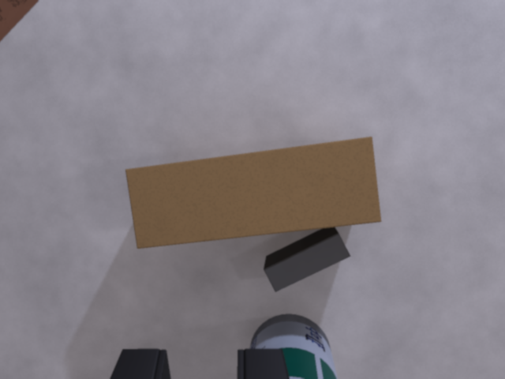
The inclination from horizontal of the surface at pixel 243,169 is 0°.
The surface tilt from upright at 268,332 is 0°.
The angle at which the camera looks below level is 84°.
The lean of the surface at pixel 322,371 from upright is 0°.
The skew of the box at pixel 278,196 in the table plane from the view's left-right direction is 7°.
